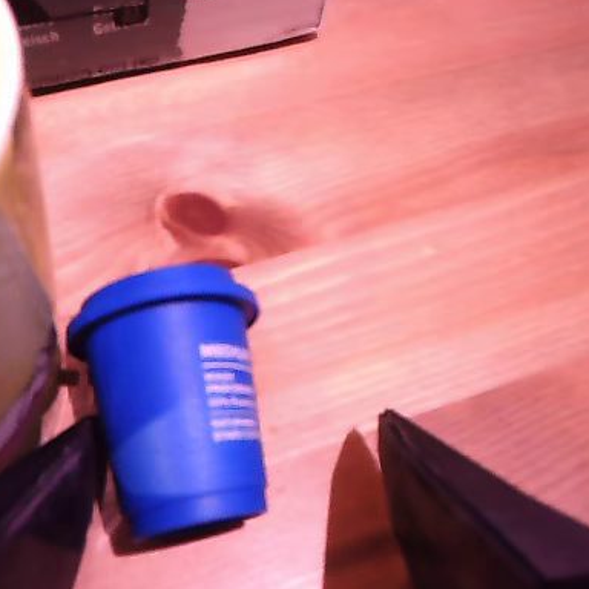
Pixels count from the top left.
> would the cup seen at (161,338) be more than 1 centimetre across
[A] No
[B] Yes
[B]
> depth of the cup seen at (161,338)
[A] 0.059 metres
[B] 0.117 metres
[B]
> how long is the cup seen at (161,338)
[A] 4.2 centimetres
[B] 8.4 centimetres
[A]
